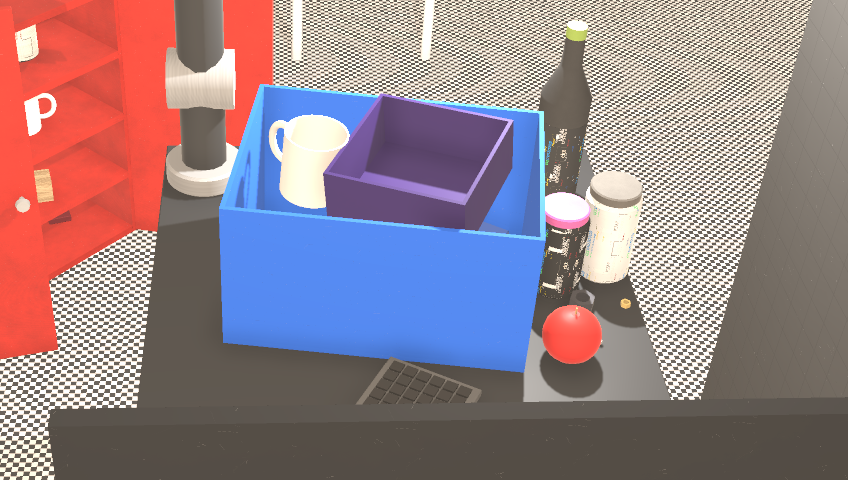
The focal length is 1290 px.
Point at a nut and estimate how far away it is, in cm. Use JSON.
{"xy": [582, 299], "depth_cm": 181.9}
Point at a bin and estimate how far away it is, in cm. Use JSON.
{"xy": [422, 164], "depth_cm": 175.7}
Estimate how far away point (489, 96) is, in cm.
366.9
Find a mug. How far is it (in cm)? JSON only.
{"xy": [305, 162], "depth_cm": 165.7}
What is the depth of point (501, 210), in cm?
190.2
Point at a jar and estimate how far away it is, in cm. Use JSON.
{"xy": [563, 244], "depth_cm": 175.7}
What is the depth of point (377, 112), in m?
1.744
